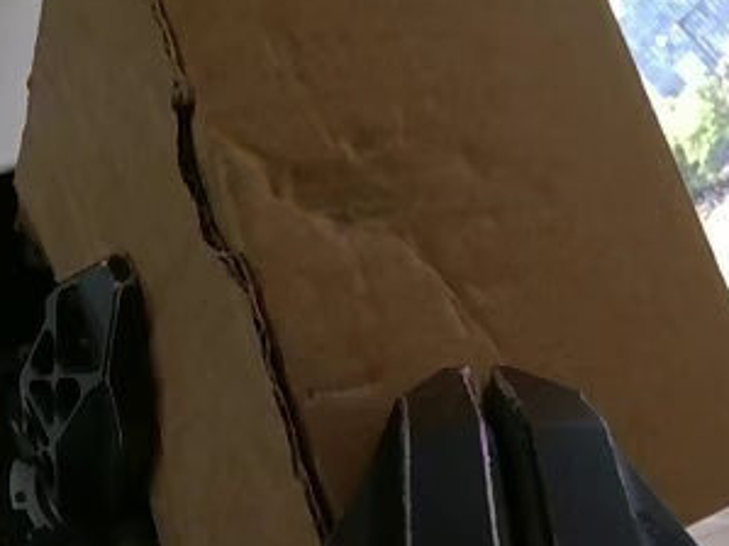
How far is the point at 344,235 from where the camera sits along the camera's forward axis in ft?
0.359

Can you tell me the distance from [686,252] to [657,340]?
0.67 inches

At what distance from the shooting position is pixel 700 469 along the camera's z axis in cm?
11.9

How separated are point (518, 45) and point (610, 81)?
1.6cm

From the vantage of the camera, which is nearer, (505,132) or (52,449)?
(505,132)

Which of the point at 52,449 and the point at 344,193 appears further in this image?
the point at 52,449

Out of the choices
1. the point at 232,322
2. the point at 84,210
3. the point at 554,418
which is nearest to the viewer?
the point at 554,418

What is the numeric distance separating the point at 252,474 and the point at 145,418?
0.049 m

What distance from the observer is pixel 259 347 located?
0.332 feet

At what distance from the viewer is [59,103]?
15.0 cm

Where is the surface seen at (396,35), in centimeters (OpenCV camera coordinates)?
(0.4, -3.0, 12.4)

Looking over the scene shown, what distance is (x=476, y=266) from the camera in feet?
0.380

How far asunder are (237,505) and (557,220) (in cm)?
5.5

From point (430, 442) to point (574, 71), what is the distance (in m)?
0.077

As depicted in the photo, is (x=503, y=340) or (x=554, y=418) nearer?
(x=554, y=418)

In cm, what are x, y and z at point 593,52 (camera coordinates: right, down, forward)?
(3.3, -3.2, 13.8)

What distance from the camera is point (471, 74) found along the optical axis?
12.8 cm

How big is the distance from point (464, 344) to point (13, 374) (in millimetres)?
140

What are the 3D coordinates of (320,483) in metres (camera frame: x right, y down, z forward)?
(-0.004, 0.021, 0.096)

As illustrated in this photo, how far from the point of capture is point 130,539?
0.168 meters

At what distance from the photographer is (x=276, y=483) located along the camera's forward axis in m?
0.104

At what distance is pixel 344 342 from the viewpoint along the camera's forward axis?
4.08 inches

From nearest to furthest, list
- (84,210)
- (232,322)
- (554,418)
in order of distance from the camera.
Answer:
(554,418) < (232,322) < (84,210)
